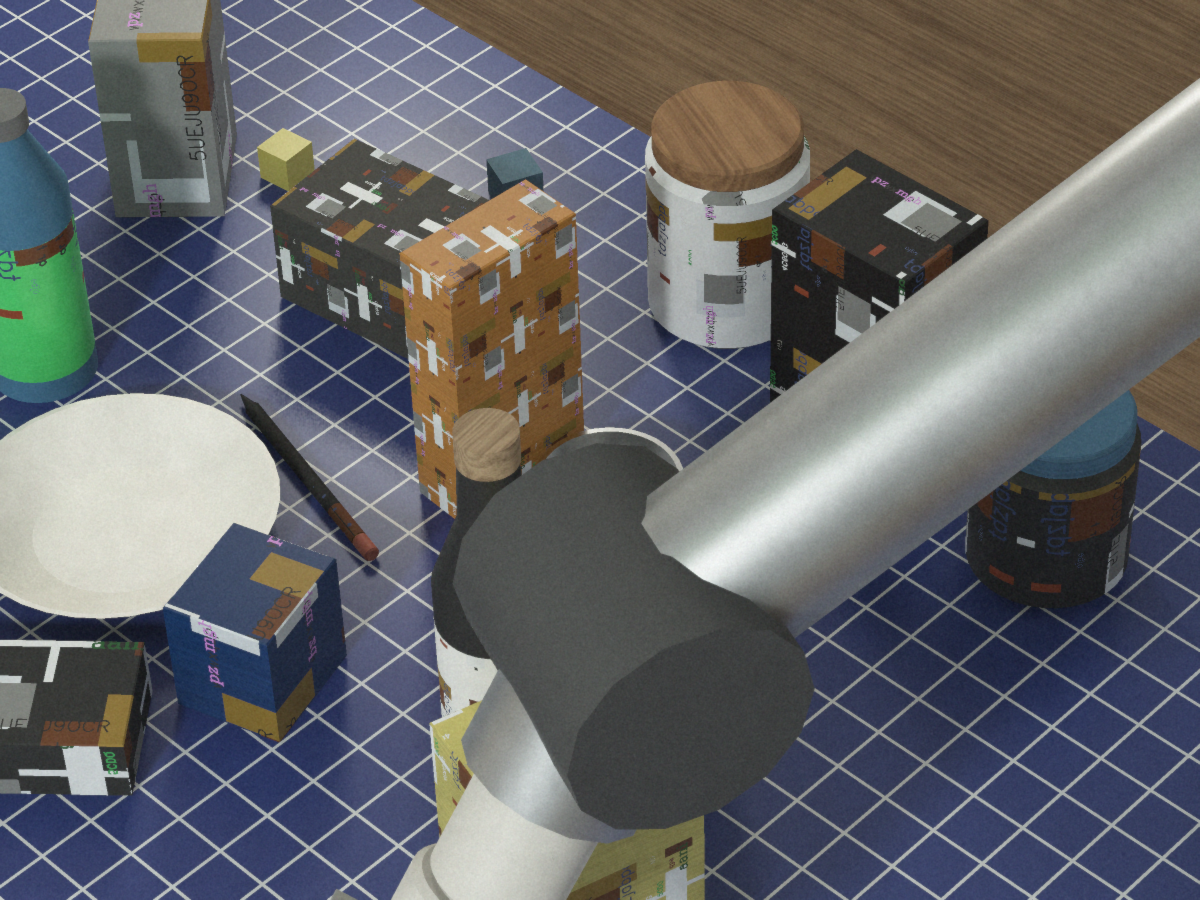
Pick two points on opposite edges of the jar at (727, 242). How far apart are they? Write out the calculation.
Real span: about 14.7 cm
Edge pixels: (727, 81), (727, 348)
Span in pixels = 348 - 81 = 267 px
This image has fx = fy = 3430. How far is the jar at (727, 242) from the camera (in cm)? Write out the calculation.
Depth = focal length * real span / span in pixels = 3430 * 14.7 / 267 = 188.8 cm
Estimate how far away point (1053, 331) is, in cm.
123.6
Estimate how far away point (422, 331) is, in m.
1.735
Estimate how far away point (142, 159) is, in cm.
197.2
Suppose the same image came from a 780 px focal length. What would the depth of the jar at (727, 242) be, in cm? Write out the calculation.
Depth = focal length * real span / span in pixels = 780 * 14.7 / 267 = 42.9 cm
